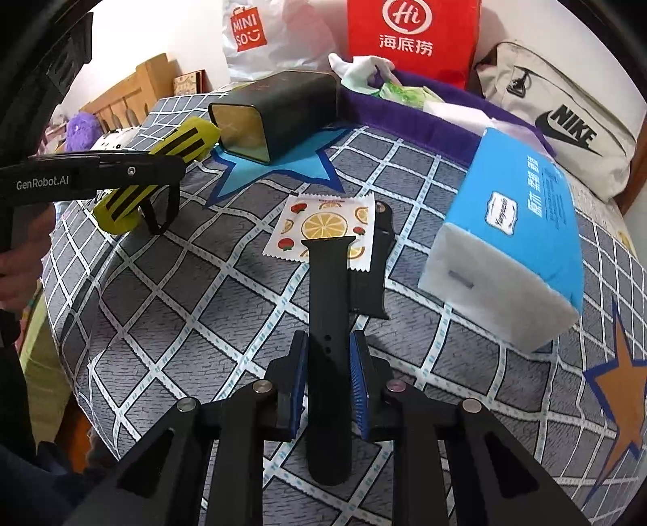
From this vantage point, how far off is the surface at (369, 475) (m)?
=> 0.088
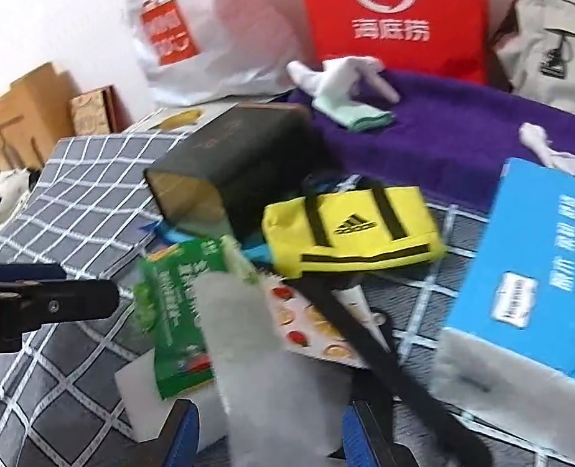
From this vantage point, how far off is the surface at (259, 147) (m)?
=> 0.269
